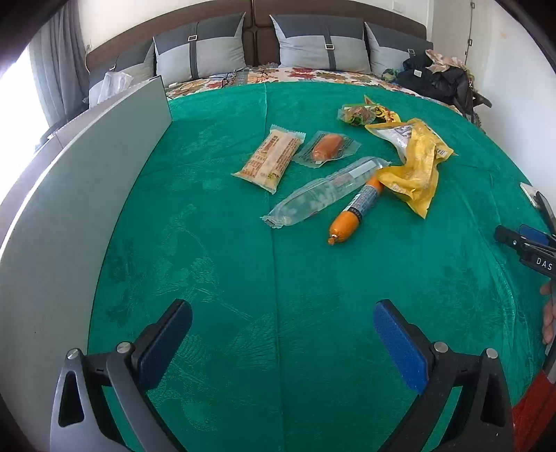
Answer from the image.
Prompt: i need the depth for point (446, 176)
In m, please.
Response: 0.214m.

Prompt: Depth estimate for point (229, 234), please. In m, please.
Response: 0.165m.

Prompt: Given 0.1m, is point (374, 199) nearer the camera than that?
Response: No.

